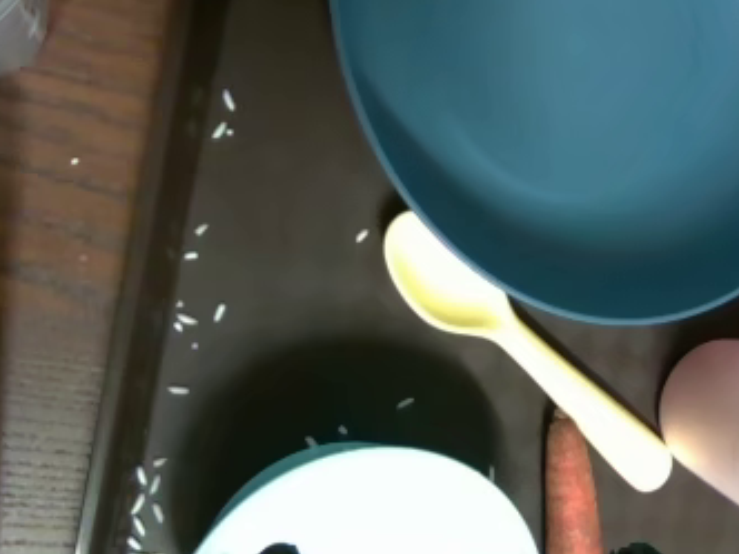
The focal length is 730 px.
How far does the point at column 508, row 430 lie from the point of view of this shot, in centimetres? Answer: Maybe 27.1 cm.
For this image, determine the depth of the point at column 196, row 501. (Unit: centimetres) Answer: Estimated at 24.4 cm.
Determine the distance from the point at column 508, row 430 to the point at column 196, row 501. (Unit: centimetres) Answer: About 11.5 cm, straight-line.
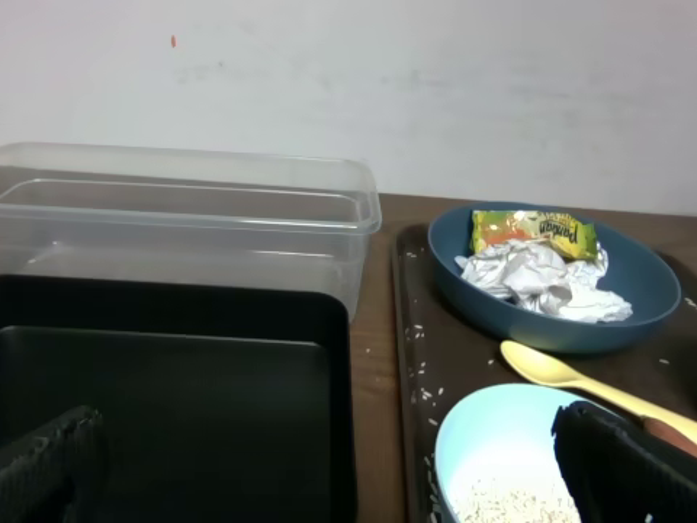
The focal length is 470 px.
How far does the point at column 28, row 503 lie from the point of view of this shot, in centimetres? Answer: Maybe 7.2 cm.
For this image, determine the depth of the point at column 628, row 29. (Unit: centimetres) Answer: Estimated at 52.4 cm.
Determine the distance from the point at column 221, row 122 to the point at column 628, row 29. (Unit: centimetres) Answer: About 47.1 cm, straight-line.
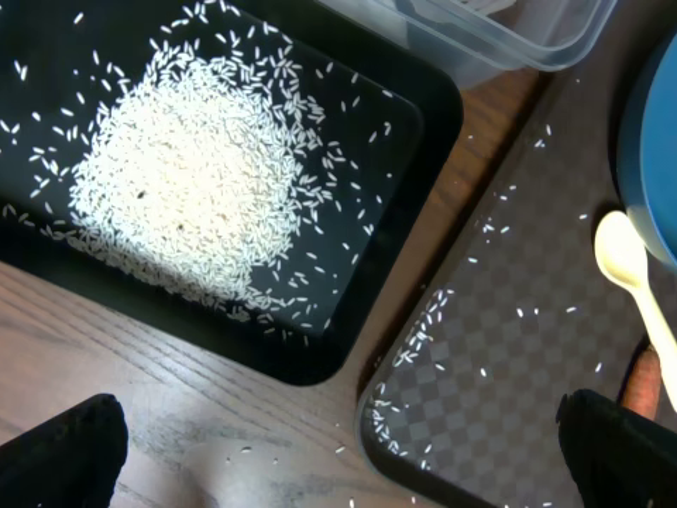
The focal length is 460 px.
How far does the point at column 605, row 453 lie from the point of view of this shot, in centimetres? Answer: Maybe 7.7 cm.
For this image, determine the depth of the point at column 148, row 380. (Unit: centimetres) Answer: Estimated at 28.3 cm.
Determine the distance from the point at column 641, row 483 to the point at column 147, row 450. (Unit: centimetres) Answer: About 29.0 cm, straight-line.
